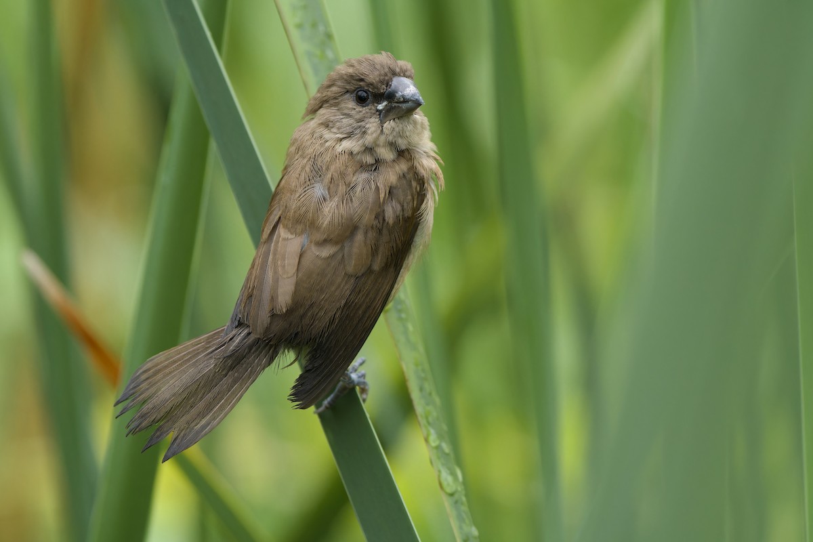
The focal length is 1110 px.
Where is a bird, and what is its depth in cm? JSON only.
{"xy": [310, 256], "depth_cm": 22.5}
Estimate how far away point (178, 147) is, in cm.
20.7
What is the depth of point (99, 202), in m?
0.326
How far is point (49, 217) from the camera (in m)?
0.239
